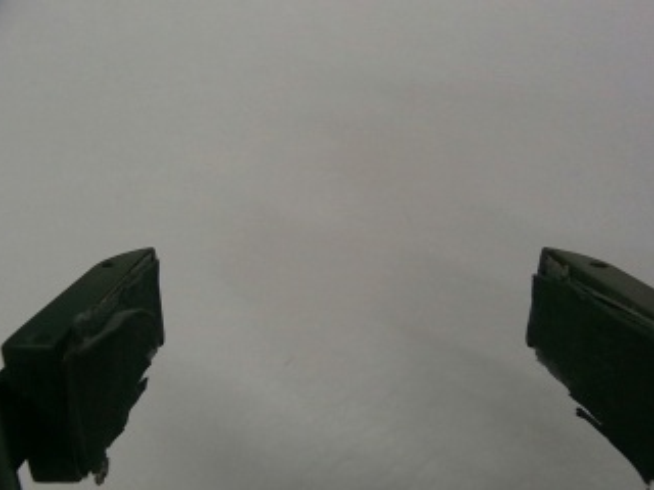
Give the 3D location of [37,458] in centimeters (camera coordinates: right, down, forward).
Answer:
(-4.3, 3.1, 6.3)

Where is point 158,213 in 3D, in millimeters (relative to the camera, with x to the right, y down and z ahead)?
(-77, -15, 200)

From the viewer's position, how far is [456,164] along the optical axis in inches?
6.88

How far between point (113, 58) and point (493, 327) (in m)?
0.251

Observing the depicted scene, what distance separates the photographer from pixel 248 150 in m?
0.202

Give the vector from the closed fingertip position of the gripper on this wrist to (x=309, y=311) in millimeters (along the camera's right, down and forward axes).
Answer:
(-10, 18, 52)

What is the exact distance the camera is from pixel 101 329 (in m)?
0.070

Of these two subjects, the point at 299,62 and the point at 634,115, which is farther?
the point at 299,62

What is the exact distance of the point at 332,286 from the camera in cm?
16.6

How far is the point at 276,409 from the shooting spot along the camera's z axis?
15.3cm

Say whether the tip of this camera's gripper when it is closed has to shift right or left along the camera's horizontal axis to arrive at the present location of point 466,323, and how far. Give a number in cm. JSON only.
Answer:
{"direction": "right", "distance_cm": 4.3}

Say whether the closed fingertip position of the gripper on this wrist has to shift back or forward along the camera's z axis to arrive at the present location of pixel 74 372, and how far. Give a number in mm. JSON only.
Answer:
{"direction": "back", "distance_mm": 51}

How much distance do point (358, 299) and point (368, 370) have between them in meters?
0.026

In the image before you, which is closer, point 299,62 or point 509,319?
point 509,319

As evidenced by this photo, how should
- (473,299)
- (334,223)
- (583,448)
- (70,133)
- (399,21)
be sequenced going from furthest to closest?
(70,133) → (399,21) → (334,223) → (473,299) → (583,448)

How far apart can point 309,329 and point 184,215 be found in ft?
0.261

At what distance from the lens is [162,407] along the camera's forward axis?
16.3cm

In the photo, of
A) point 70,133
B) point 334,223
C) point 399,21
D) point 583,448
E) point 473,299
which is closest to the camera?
point 583,448

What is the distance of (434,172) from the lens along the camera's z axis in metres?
0.176

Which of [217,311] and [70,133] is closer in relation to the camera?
[217,311]

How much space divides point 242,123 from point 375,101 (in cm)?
6.3

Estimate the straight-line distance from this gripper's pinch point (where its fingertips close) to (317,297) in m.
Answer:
0.056

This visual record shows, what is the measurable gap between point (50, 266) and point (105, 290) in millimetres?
158

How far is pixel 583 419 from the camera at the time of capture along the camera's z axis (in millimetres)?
132

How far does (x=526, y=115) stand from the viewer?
0.176 meters

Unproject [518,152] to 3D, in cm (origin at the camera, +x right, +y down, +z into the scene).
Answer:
(7.2, -3.5, 17.1)

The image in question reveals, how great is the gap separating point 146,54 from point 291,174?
13.2cm
